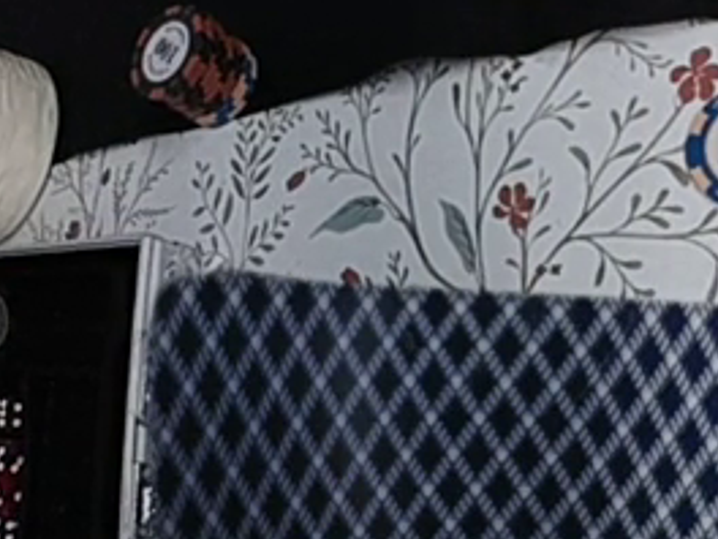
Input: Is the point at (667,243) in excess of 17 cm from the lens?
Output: yes
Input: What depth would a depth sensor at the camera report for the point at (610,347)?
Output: 6.1 cm
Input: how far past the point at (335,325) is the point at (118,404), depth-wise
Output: 27.7 cm
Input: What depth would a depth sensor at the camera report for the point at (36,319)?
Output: 41.0 cm
